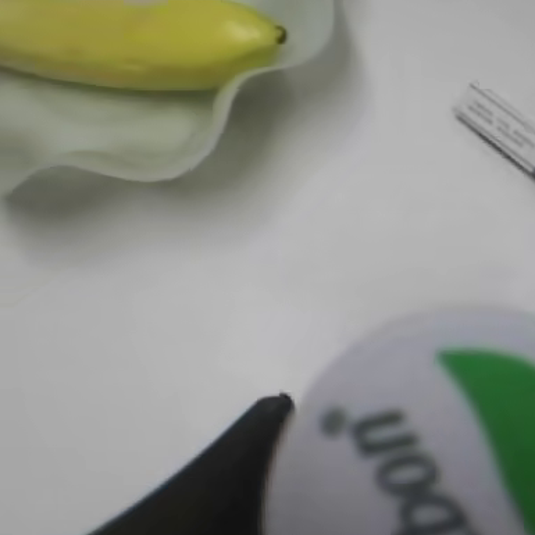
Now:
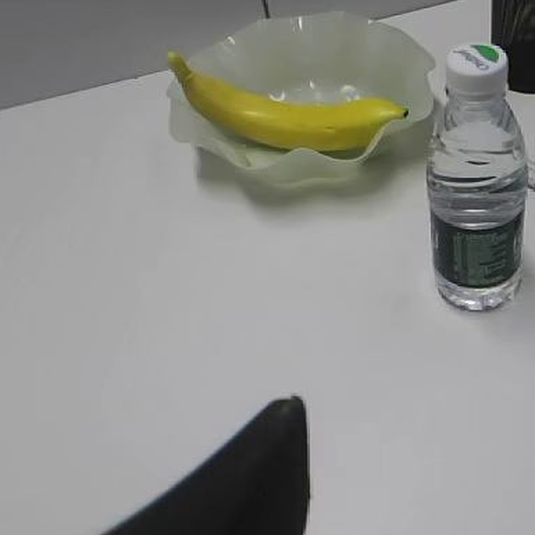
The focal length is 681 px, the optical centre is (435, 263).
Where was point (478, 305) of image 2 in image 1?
hidden
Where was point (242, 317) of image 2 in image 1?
[5, 490]
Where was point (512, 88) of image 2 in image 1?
out of view
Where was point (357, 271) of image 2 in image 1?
[216, 375]
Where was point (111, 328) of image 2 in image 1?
out of view
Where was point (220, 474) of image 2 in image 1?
on the gripper
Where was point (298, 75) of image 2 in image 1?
out of view
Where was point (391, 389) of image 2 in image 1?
out of view
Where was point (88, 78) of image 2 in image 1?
out of view
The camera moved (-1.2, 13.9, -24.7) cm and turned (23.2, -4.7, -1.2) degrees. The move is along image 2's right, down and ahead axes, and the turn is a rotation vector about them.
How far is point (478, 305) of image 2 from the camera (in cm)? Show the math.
In image 1: hidden, so can't triangulate
Depth ≈ 44.5 cm
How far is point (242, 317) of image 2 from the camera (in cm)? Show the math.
In image 1: (5, 490)
Lens distortion: small
With the camera's turn undone = (5, 490) rotated by (-23.2, 4.7, 1.2) degrees = (-25, 830)
Parallax in y = 830 - 317 = 513 px
Pixels from centre = 830 - 263 = 567 px
Depth = (focal length * move down - pixels from centre * move ahead) / parallax = (681 * 13.9 - 567 * (-24.7)) / 513 = (9465.9 - (-14004.9)) / 513 = 23470.8 / 513 = 45.8 cm
